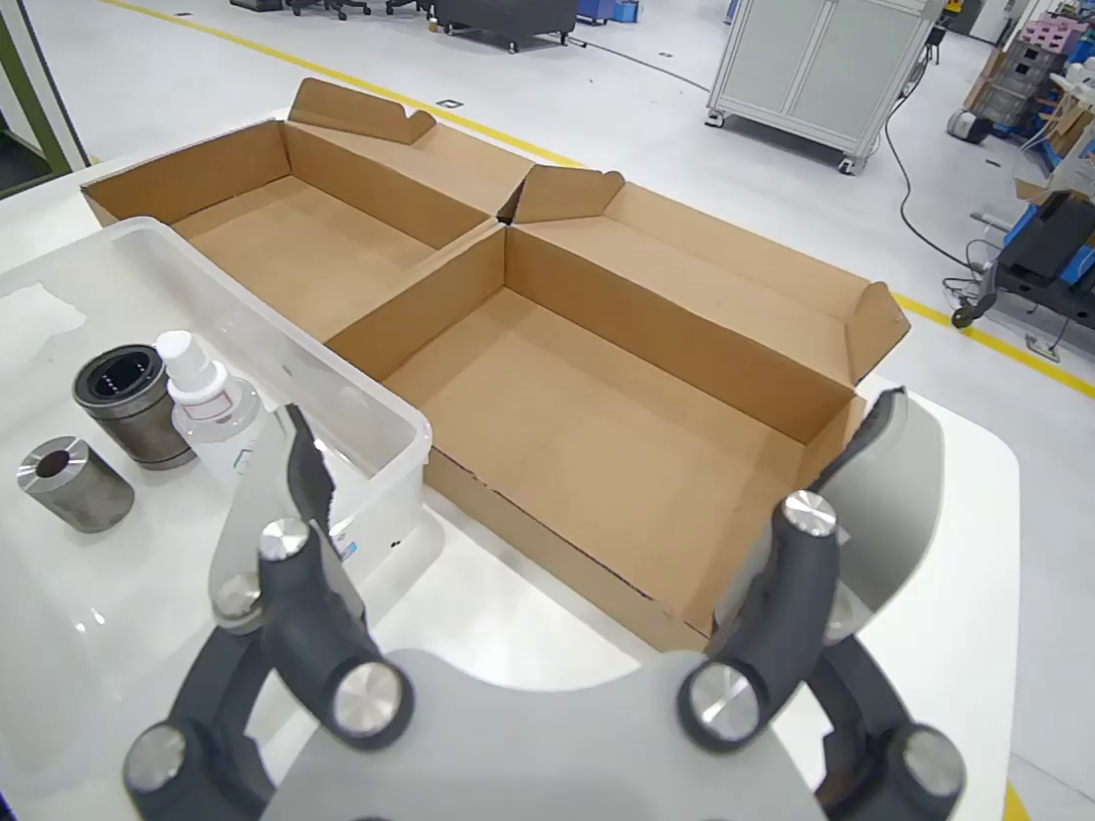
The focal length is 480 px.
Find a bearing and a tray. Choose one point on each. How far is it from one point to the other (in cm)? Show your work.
Bearing: pixel (130, 402), depth ≈ 27.1 cm
Tray: pixel (274, 337), depth ≈ 29.7 cm
Difference across the image ≈ 8.2 cm
Depth difference = 29.7 - 27.1 = 2.6 cm
Straight-line distance = sqrt(difference across the image^2 + depth difference^2) = sqrt(8.2^2 + 2.6^2) = 8.6 cm
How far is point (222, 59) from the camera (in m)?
2.702
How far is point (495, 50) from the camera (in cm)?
356.6
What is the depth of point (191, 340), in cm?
21.7
